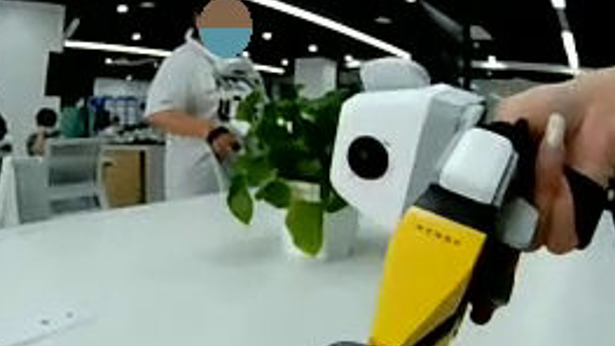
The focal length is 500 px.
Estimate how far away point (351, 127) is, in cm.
24.8
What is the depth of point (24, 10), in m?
3.859
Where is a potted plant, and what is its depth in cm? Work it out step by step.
Pixel: (281, 167)
Endpoints: (292, 94), (292, 246)
Size in the image = 246 - 94 = 152 px
Real size ≈ 23.7 cm
Distance from the camera = focal length * real size / size in the image = 500 * 23.7 / 152 = 78.0 cm
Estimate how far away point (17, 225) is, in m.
1.029
